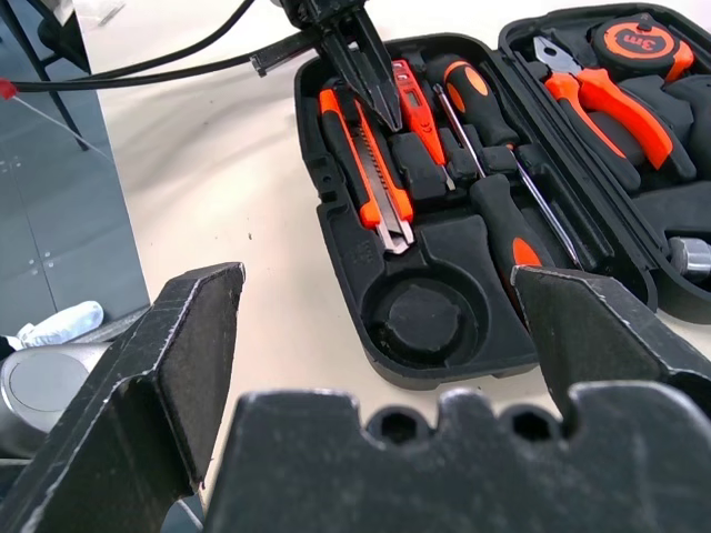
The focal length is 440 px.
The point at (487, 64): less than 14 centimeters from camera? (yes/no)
no
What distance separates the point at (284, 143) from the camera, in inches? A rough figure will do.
12 inches
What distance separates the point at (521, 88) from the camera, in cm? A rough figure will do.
28 centimeters
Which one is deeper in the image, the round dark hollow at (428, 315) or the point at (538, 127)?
the point at (538, 127)
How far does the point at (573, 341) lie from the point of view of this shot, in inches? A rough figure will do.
3 inches
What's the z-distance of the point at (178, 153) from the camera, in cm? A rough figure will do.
30 centimeters
